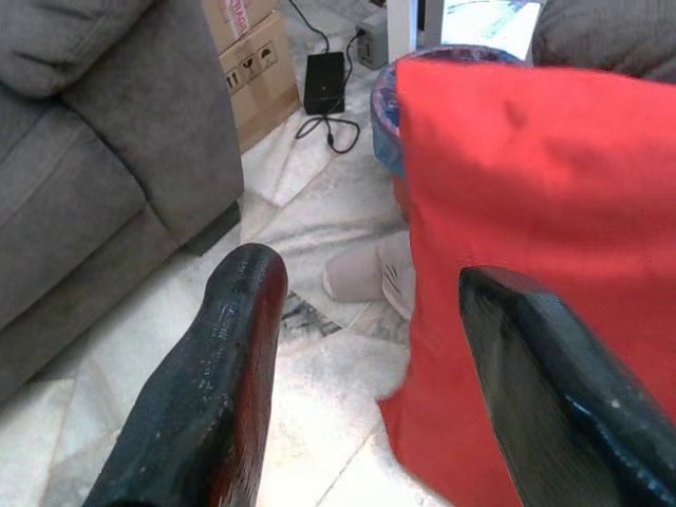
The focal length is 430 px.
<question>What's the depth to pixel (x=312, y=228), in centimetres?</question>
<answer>88.4</answer>
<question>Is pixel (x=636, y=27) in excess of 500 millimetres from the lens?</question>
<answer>no</answer>
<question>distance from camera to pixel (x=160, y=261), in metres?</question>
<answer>0.770</answer>
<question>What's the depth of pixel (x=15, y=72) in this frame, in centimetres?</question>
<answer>45.8</answer>
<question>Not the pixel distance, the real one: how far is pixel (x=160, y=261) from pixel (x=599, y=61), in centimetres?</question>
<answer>71.2</answer>
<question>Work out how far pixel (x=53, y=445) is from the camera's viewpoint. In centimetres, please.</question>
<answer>71.1</answer>
